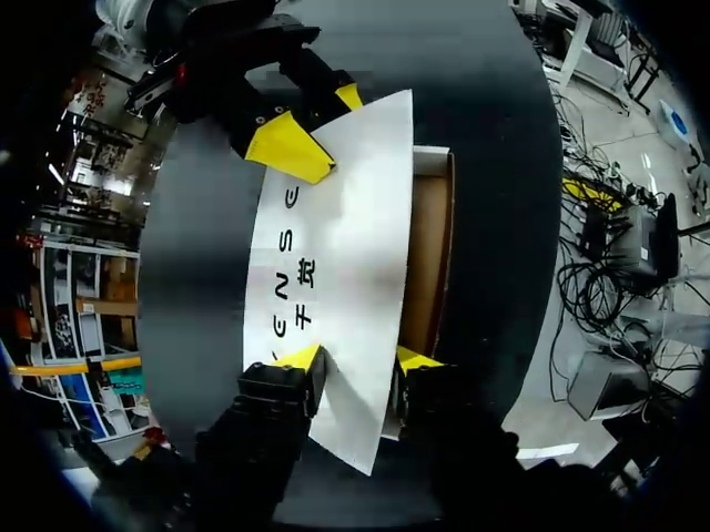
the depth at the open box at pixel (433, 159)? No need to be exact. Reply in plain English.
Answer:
Looks like 13 centimeters.
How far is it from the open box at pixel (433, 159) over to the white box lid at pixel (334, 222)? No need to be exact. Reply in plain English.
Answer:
About 8 centimeters apart.
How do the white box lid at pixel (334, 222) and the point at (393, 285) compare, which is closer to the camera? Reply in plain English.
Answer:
It looks like the point at (393, 285) is nearer.
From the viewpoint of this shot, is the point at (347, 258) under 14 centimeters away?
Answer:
Yes
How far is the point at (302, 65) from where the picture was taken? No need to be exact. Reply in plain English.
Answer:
It's 10 centimeters away.
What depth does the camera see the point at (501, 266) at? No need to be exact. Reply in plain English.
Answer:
15 centimeters, roughly.
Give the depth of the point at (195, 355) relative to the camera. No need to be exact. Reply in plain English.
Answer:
About 26 centimeters from the camera.
